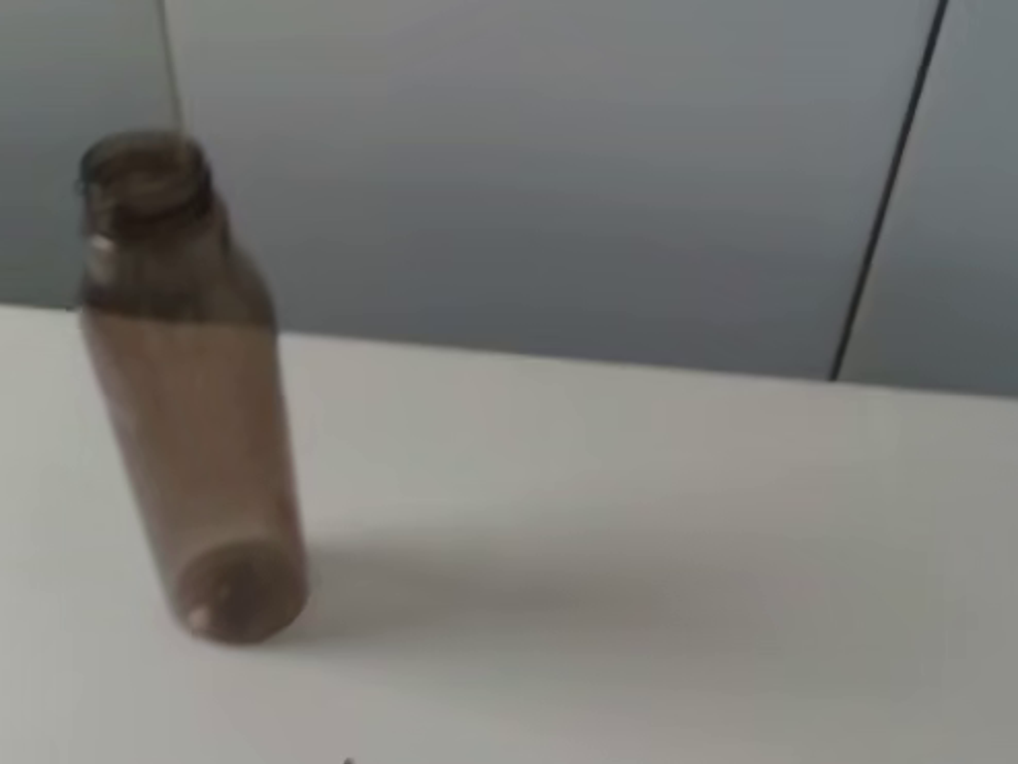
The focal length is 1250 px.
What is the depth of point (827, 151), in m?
0.666
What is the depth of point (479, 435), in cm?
60.2
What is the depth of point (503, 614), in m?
0.519
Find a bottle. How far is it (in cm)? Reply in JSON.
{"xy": [178, 299], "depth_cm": 38.7}
